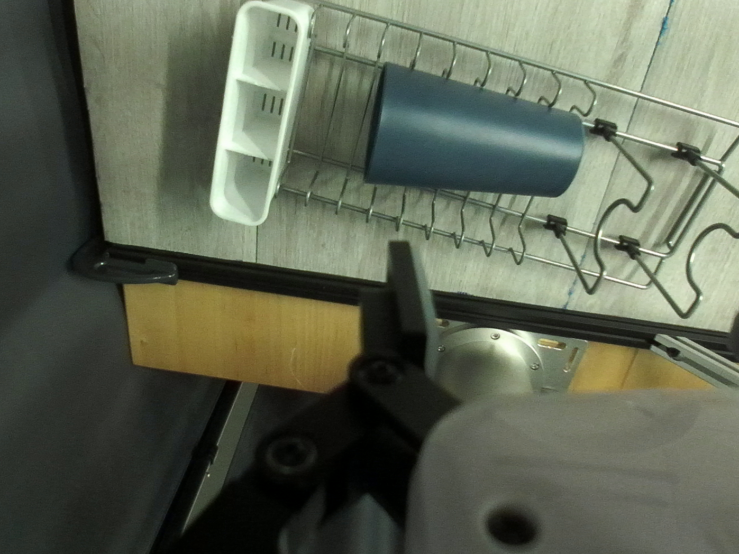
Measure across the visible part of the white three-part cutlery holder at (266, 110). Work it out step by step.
True span ≈ 5.0 cm
Edge pixels: (222, 104), (295, 116)
Apparent span = √((295 - 222)² + (116 - 104)²) = 74 px
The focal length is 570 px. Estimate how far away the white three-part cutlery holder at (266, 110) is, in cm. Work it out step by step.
Depth = focal length × true span / apparent span = 570 × 5.0 / 74 = 38.5 cm
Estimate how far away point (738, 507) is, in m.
0.066
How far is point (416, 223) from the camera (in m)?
0.526
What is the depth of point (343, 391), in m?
0.106
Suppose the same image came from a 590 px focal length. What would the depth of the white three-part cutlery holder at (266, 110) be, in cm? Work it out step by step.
Depth = focal length × true span / apparent span = 590 × 5.0 / 74 = 39.9 cm
